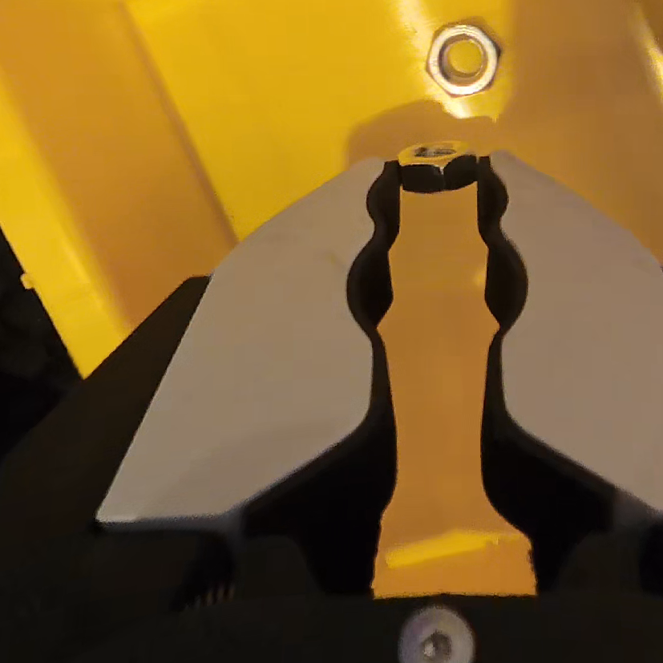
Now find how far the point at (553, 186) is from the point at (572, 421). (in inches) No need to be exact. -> 2 in
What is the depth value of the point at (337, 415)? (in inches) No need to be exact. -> 3 in
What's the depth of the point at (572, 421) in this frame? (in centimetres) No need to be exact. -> 7 cm
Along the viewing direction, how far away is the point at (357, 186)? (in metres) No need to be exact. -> 0.11 m
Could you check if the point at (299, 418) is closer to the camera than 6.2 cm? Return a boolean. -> false
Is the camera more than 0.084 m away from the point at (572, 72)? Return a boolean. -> true
